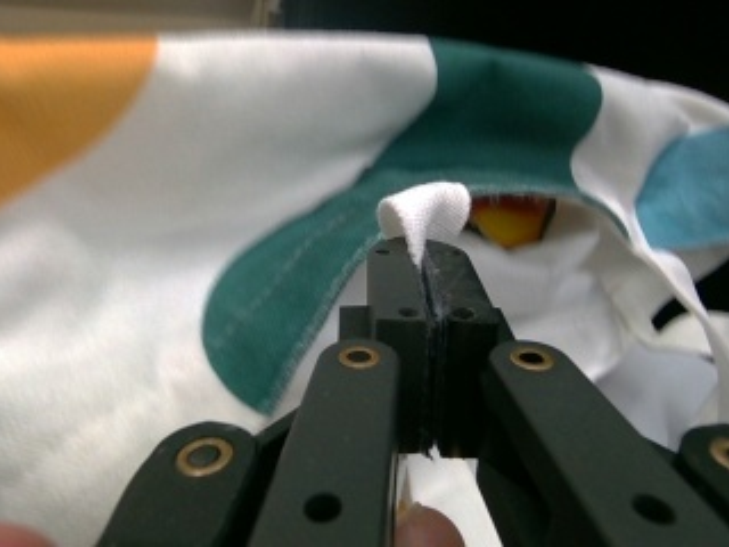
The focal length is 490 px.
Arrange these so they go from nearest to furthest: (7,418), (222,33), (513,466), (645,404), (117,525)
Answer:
(117,525) < (513,466) < (7,418) < (645,404) < (222,33)

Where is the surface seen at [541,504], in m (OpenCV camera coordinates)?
(0.024, 0.031, 0.066)

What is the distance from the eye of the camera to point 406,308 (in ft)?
0.274

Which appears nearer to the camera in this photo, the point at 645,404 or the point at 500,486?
the point at 500,486

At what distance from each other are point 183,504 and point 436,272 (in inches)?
2.47

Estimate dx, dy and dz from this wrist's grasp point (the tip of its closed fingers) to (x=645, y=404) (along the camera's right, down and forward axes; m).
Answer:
(0.180, 0.082, 0.220)

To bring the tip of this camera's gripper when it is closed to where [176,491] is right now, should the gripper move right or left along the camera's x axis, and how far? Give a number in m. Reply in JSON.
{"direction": "left", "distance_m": 0.030}

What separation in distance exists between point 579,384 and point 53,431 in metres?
0.112

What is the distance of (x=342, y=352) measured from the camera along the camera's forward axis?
7.4cm

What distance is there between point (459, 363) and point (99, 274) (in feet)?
0.362

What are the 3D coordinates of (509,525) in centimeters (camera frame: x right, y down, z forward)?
(2.0, 3.5, 6.9)

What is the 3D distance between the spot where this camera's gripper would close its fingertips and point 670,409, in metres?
0.308

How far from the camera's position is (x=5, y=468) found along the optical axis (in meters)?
0.106

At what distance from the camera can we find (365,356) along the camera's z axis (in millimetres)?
74

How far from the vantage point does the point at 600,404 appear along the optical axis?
2.46 inches

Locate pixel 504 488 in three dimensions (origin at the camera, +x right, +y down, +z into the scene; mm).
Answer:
(20, 31, 72)

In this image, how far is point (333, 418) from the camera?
0.199 feet

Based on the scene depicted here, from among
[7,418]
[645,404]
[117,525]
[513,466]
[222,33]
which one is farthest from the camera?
[222,33]

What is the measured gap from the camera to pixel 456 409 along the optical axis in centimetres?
8.4

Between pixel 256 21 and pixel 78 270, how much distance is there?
177.7 cm

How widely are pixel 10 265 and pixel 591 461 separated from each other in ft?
0.427

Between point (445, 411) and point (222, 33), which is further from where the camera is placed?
point (222, 33)

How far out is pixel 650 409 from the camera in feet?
1.080

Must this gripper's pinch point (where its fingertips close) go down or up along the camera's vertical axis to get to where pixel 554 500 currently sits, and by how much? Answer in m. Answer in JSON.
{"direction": "down", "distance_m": 0.019}

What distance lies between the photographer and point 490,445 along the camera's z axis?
0.252 ft

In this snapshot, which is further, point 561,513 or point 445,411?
point 445,411
